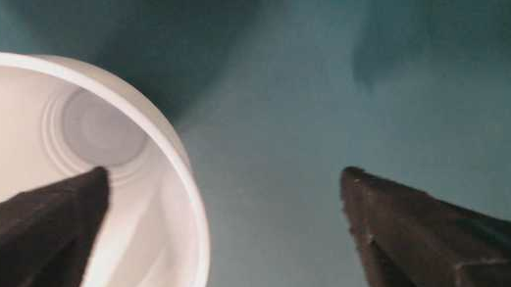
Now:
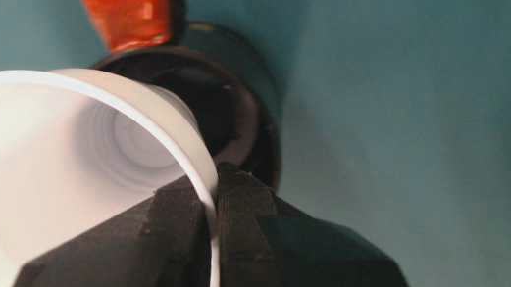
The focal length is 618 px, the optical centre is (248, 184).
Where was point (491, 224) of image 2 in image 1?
[469, 9]
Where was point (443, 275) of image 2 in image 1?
[405, 93]
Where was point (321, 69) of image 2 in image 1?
out of view
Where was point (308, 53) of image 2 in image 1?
out of view
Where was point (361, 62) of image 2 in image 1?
out of view
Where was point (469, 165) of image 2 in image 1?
out of view
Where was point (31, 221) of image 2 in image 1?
out of view
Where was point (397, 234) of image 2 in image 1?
[336, 29]
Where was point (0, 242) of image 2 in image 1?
out of view
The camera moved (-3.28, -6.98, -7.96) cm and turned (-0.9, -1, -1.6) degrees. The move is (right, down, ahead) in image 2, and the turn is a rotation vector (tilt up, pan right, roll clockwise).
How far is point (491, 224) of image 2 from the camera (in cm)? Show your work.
Match in image 1: (469, 9)
Lens distortion: small
Corrected for the turn = (469, 9) rotated by (0.9, 1, 1.6) degrees = (487, 4)
Disparity in y = 4 − 224 = -220 px
Pixels from centre = 4 − 184 = -180 px
Depth = (focal length × move down − pixels from centre × move ahead) / disparity = (618 × (-6.98) − (-180) × (-7.96)) / (-220) = (-4313.64 − 1432.8) / (-220) = -5746.44 / (-220) = 26.1 cm
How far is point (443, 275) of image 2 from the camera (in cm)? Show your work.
Match in image 1: (405, 93)
Lens distortion: small
Corrected for the turn = (405, 93) rotated by (0.9, 1, 1.6) degrees = (420, 87)
Disparity in y = 87 − 275 = -188 px
Pixels from centre = 87 − 184 = -97 px
Depth = (focal length × move down − pixels from centre × move ahead) / disparity = (618 × (-6.98) − (-97) × (-7.96)) / (-188) = (-4313.64 − 772.12) / (-188) = -5085.76 / (-188) = 27.1 cm
